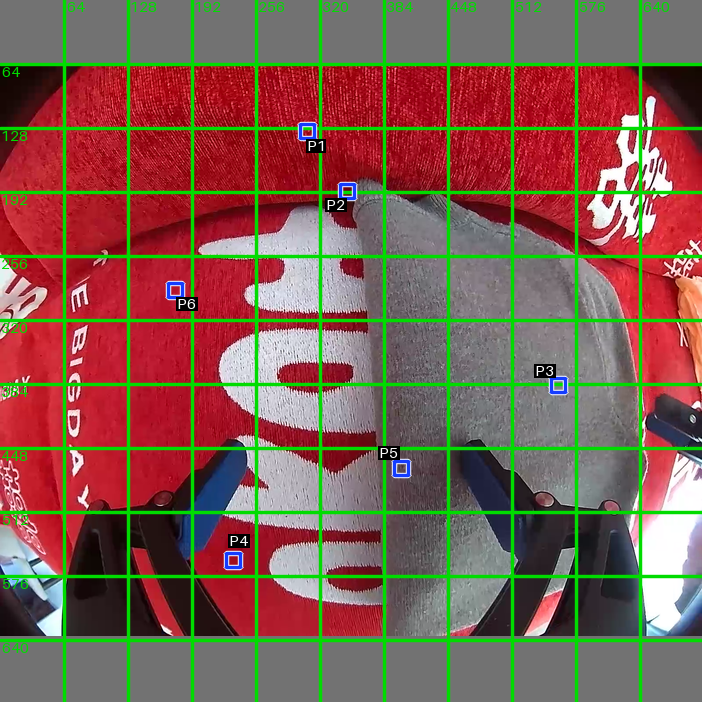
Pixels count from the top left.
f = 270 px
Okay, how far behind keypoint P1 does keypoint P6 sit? ~7.2 centimeters
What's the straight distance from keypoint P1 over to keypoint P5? ~18.8 centimeters
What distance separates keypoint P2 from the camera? ~16.9 centimeters
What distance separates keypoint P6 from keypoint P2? ~15.5 centimeters
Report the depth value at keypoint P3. ~13.9 centimeters
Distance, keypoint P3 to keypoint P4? ~24.6 centimeters
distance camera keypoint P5 ~12.5 centimeters
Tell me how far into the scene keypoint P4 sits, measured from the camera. ~13.6 centimeters
